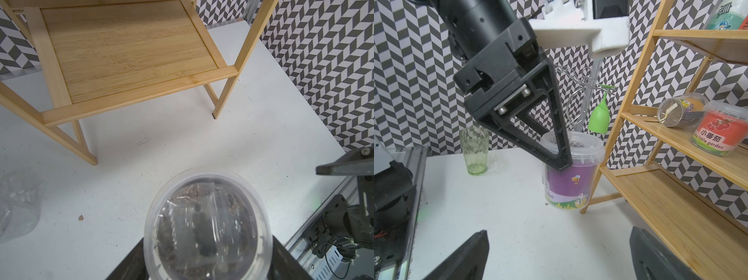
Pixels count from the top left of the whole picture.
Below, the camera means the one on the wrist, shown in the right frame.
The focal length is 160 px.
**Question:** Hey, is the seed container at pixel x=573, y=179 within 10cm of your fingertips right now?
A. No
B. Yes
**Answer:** B

